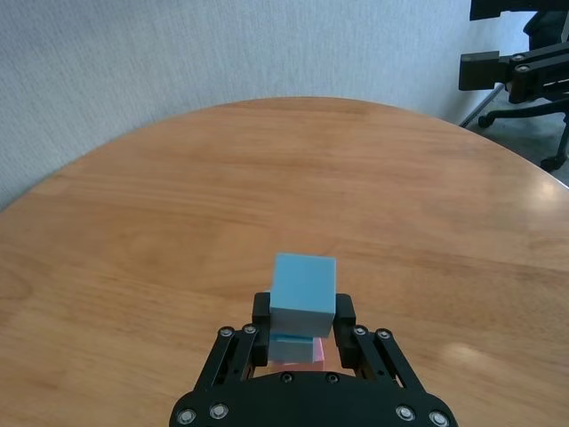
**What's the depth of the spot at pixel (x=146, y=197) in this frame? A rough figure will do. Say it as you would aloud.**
Thirty-six centimetres.

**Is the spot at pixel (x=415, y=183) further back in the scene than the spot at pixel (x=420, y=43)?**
Nope.

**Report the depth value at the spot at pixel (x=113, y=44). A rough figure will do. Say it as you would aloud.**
Thirty-nine centimetres.

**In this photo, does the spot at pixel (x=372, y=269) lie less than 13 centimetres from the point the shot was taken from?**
Nope.

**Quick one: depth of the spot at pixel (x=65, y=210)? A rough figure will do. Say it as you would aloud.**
Thirty-six centimetres.

